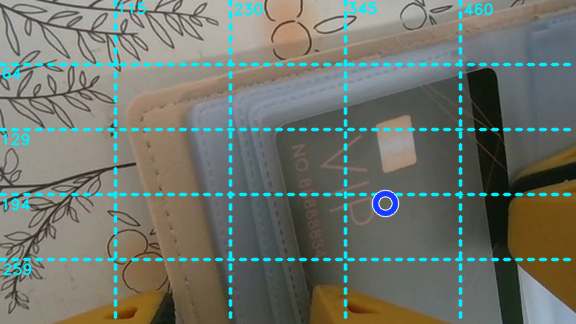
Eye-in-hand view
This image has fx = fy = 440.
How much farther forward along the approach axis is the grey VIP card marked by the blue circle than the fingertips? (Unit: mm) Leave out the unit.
16
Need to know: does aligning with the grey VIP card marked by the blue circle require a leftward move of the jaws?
no
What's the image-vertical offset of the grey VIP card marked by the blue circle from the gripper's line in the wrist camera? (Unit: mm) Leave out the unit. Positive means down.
-17
